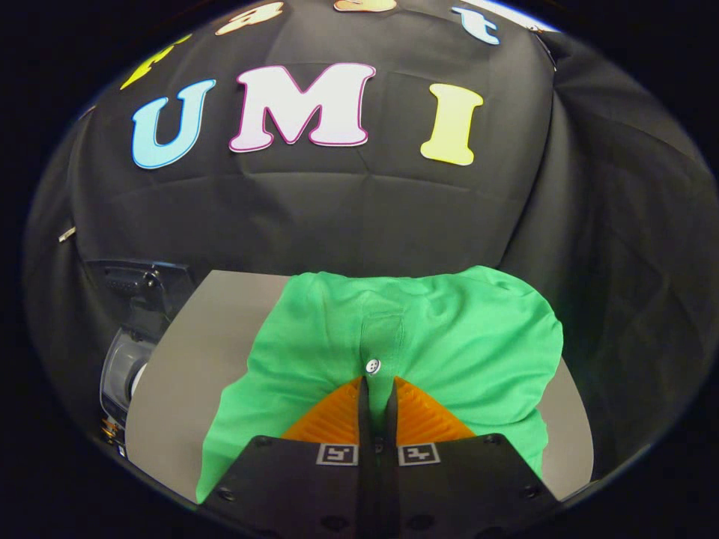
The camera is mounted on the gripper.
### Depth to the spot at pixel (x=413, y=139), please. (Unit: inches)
21

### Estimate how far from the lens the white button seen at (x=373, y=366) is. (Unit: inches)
6

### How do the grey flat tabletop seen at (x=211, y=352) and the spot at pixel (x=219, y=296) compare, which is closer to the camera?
grey flat tabletop seen at (x=211, y=352)

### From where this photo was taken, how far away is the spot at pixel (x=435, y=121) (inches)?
20

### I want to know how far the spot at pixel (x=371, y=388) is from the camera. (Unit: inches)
5

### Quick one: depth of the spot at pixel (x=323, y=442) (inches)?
3

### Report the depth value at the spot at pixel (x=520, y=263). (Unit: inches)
25

